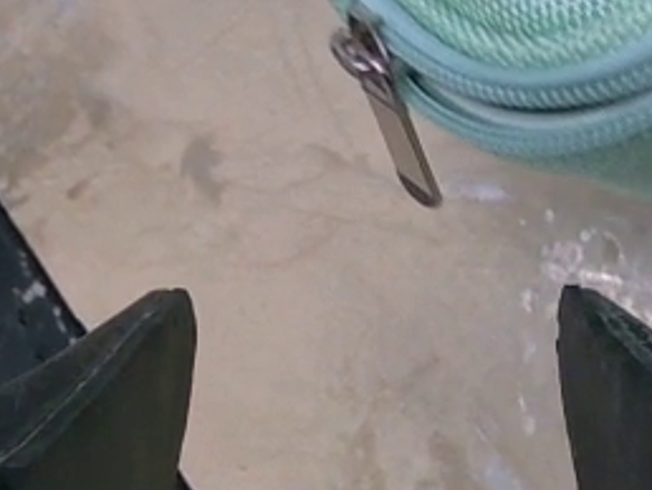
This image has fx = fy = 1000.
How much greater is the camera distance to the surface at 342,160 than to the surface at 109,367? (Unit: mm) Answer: 151
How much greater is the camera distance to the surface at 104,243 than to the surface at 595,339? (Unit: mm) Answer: 202
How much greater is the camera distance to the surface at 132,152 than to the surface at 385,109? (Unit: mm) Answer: 171
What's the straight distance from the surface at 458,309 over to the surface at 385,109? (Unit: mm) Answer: 97
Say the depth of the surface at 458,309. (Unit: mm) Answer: 234
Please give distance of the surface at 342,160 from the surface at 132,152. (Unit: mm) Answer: 87
